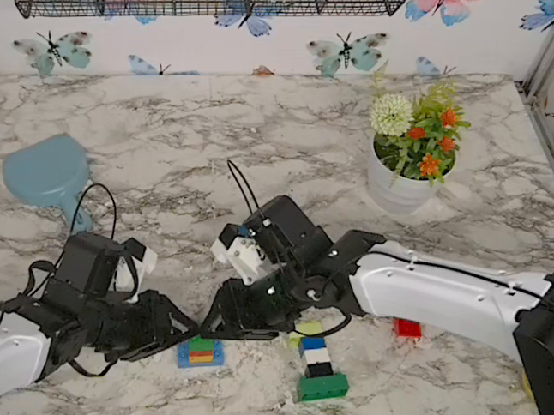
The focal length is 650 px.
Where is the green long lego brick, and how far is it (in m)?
(311, 389), 0.858 m
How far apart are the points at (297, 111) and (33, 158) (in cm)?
48.5
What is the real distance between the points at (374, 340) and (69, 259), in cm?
47.5
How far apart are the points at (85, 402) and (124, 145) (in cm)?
45.2
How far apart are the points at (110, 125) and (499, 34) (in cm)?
73.3
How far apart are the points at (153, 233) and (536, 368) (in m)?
0.646
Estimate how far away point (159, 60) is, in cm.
124.5
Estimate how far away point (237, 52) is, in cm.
121.6
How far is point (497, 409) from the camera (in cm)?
85.9
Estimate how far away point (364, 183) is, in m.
1.080
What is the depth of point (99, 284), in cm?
72.1
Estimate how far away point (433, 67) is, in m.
1.247
